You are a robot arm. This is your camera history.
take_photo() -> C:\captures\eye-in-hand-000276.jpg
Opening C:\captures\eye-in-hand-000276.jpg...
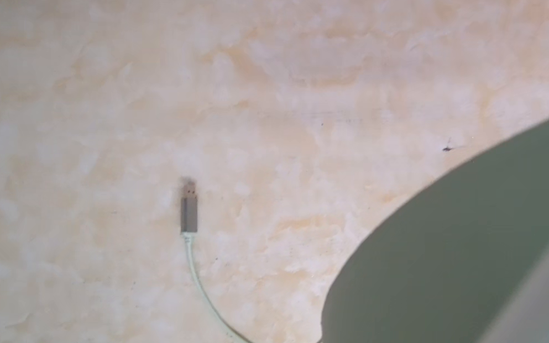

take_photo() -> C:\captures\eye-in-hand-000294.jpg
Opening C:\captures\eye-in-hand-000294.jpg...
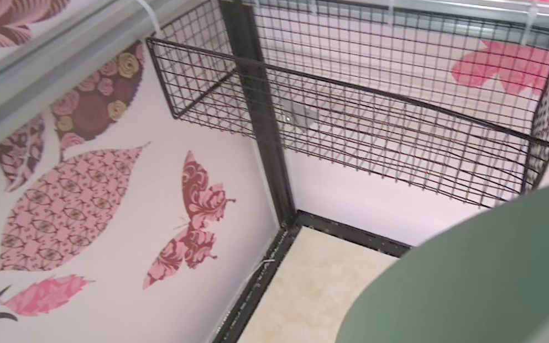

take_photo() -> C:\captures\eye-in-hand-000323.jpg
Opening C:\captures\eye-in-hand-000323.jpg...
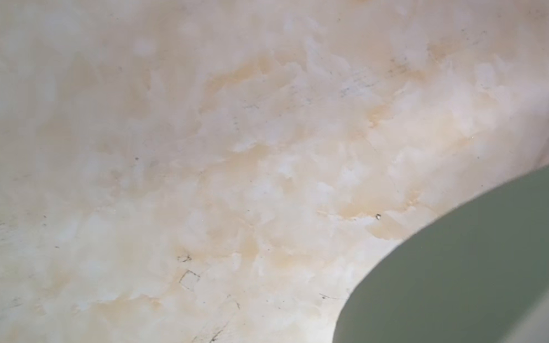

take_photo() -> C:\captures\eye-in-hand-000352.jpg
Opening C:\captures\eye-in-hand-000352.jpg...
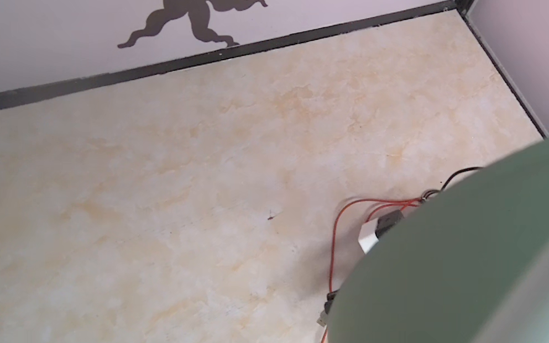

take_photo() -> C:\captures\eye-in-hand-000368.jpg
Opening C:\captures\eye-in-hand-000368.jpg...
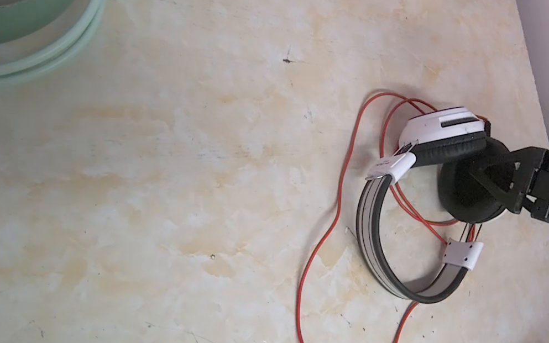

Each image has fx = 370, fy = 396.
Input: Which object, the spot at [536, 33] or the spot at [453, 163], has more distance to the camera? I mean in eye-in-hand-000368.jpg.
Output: the spot at [536, 33]
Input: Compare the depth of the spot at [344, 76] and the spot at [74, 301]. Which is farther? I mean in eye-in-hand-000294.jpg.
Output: the spot at [344, 76]
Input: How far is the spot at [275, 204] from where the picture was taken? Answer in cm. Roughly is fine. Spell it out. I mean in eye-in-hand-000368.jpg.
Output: thirty-six centimetres
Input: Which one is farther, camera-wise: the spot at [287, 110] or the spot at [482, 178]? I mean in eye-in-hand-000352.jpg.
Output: the spot at [287, 110]
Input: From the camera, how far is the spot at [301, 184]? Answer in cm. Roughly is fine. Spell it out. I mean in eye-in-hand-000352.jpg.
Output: sixty centimetres
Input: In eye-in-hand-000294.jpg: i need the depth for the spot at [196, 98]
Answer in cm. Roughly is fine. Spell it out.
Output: forty-five centimetres
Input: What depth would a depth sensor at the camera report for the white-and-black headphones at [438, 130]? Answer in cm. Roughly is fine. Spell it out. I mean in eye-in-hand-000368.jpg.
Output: thirty-eight centimetres
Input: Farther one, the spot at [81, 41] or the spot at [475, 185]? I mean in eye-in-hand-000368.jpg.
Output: the spot at [475, 185]
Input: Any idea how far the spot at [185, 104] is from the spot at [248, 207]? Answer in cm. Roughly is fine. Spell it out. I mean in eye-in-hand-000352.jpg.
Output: twenty centimetres
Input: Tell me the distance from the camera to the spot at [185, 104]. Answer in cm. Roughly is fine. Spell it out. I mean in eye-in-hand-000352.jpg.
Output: sixty-six centimetres
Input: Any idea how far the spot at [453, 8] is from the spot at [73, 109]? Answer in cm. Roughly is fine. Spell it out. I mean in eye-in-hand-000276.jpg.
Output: forty-two centimetres
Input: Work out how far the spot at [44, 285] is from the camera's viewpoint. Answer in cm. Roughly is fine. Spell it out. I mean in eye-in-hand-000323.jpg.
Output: thirty-one centimetres
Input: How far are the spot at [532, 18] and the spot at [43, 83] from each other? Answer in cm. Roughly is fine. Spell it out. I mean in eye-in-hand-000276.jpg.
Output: fifty-four centimetres
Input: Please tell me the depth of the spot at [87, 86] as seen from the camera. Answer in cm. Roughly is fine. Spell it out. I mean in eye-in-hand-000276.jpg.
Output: forty-three centimetres
